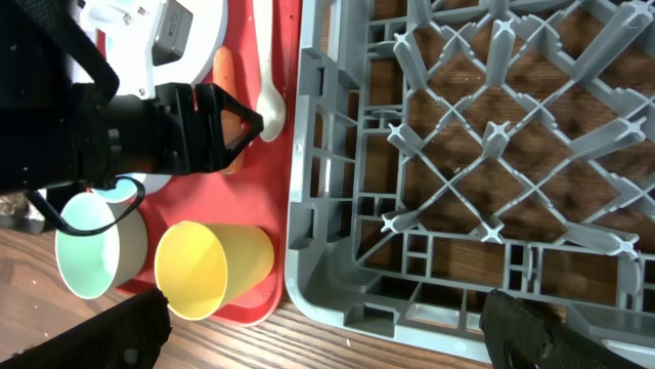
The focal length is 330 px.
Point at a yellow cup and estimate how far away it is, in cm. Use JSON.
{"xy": [201, 261], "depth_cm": 29.1}
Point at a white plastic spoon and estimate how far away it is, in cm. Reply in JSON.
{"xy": [271, 107], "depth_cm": 31.8}
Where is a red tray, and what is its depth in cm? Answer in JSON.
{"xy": [242, 198], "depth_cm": 33.9}
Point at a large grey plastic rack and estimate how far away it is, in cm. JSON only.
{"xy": [333, 285], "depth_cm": 23.1}
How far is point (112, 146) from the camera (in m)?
0.209
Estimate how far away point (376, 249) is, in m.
0.269
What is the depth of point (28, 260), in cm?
51.0
